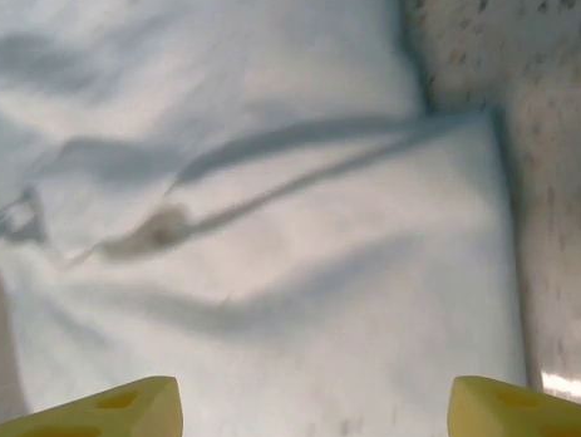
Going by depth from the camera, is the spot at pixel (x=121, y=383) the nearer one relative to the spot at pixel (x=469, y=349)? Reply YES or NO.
NO.

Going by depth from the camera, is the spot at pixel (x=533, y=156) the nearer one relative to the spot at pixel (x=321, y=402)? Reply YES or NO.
YES.

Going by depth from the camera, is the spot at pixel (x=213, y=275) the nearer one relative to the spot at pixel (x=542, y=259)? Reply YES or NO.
NO.

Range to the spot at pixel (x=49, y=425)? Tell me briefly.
About 2.9 in.

